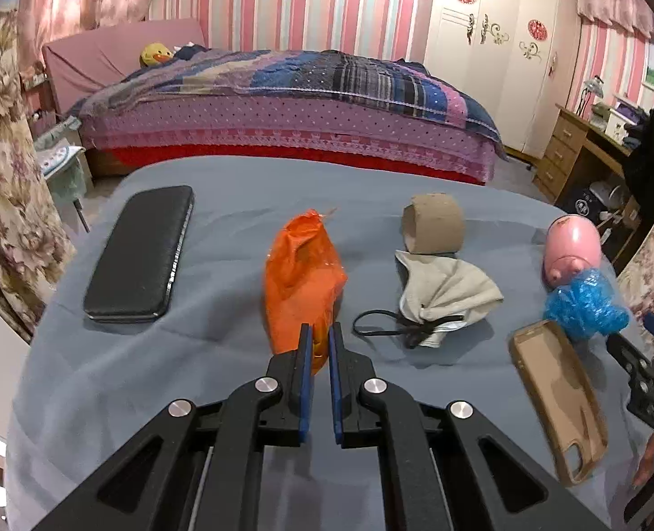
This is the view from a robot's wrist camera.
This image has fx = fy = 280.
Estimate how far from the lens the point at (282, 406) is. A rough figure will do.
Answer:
7 cm
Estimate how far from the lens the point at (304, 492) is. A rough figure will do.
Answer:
11 cm
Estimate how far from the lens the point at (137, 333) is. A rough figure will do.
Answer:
16 cm
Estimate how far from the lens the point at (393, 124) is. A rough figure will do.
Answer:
93 cm
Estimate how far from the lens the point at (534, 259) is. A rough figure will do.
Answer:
26 cm
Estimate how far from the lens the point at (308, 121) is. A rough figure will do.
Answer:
95 cm
